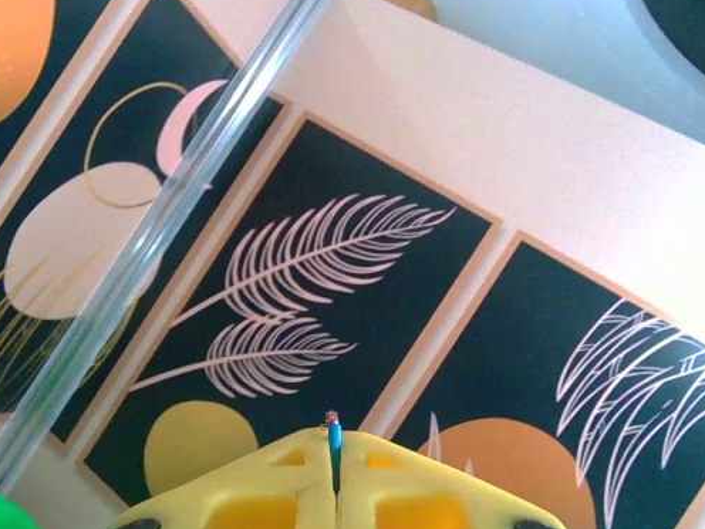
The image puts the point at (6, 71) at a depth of 52 cm.
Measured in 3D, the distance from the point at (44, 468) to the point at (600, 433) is 78 cm.
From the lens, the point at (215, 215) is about 82 cm away.
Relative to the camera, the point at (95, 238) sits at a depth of 75 cm.
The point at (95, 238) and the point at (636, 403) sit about 71 cm from each other.
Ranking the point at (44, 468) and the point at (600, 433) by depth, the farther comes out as the point at (44, 468).
